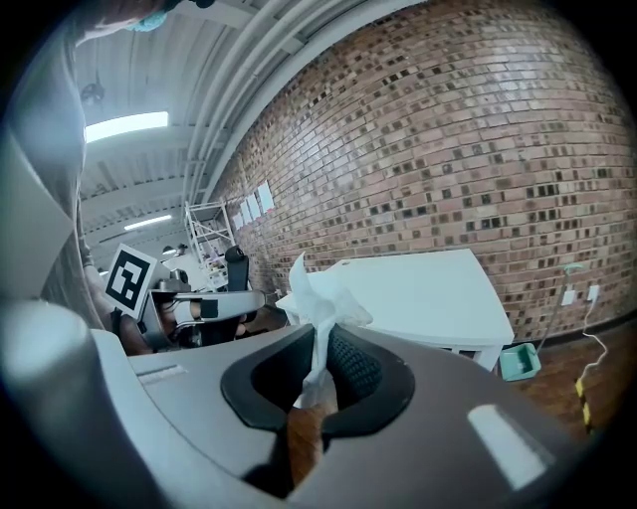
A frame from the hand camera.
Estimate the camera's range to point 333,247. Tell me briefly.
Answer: Point 333,247 has a depth from the camera of 111.0 centimeters.
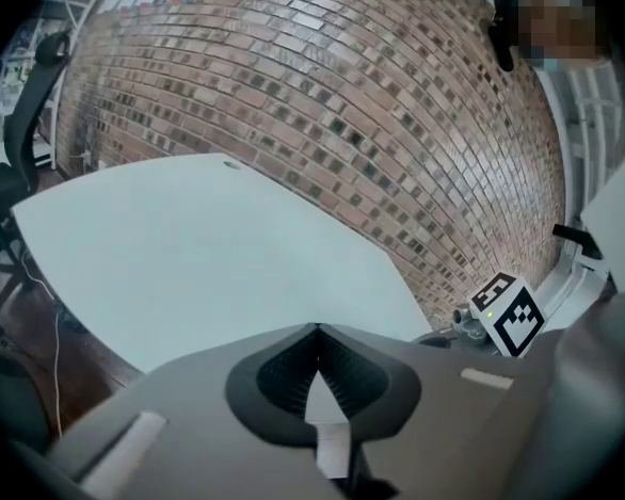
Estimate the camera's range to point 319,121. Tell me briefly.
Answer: Point 319,121 has a depth from the camera of 45.0 centimeters.
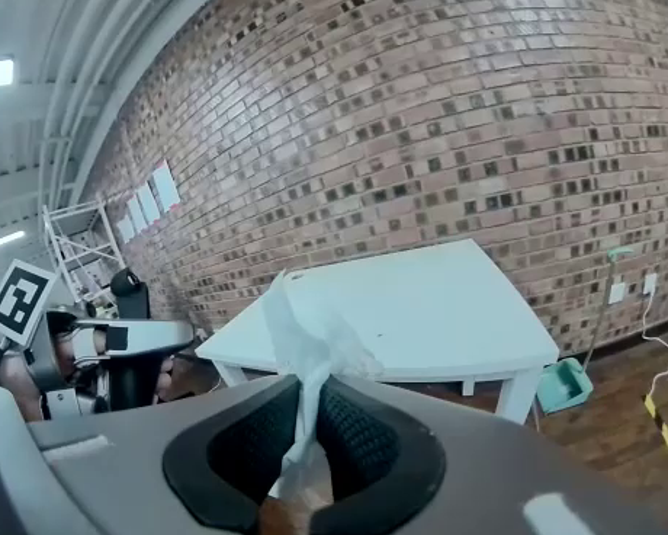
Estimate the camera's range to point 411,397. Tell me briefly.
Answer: Point 411,397 has a depth from the camera of 8.0 centimeters.
